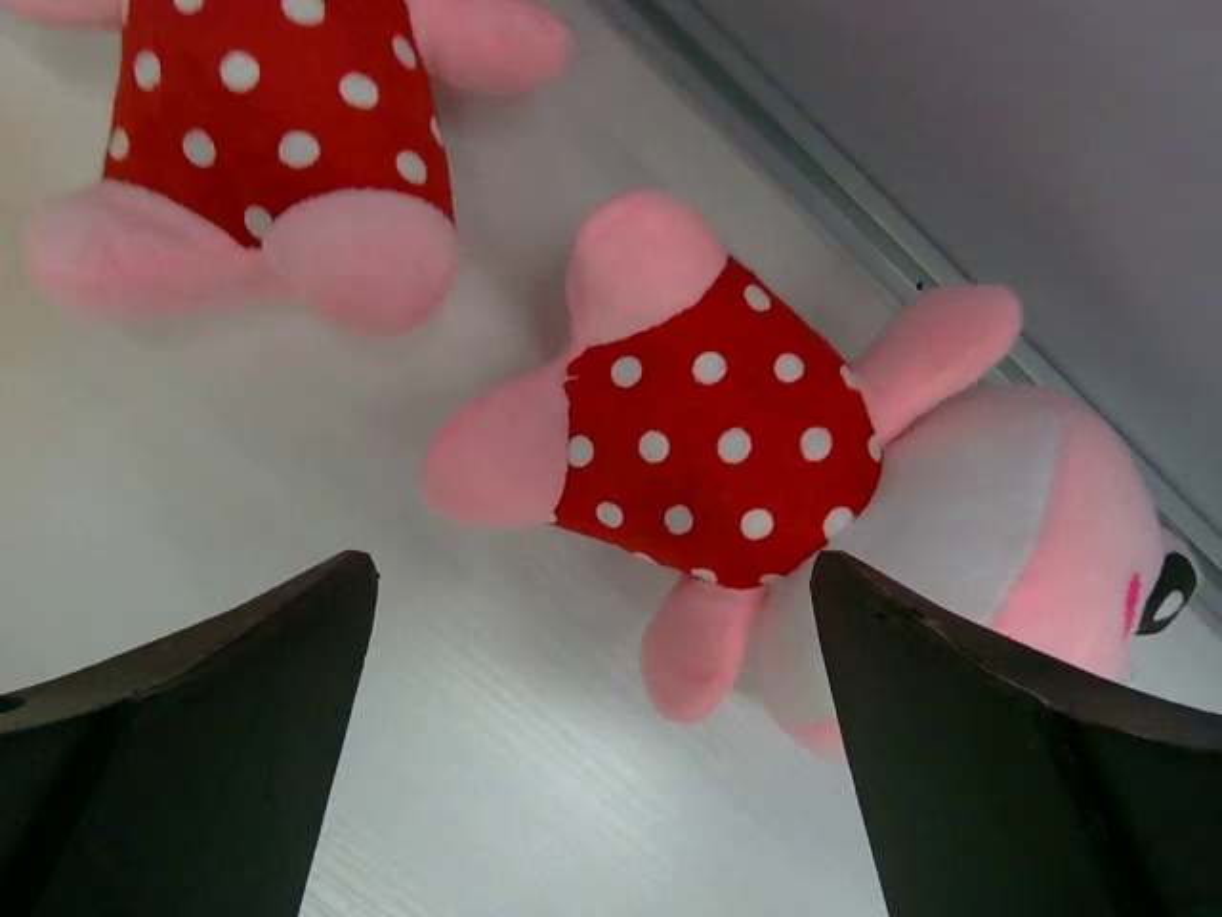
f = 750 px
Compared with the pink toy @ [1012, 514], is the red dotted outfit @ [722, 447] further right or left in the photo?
left

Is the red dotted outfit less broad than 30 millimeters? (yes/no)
no

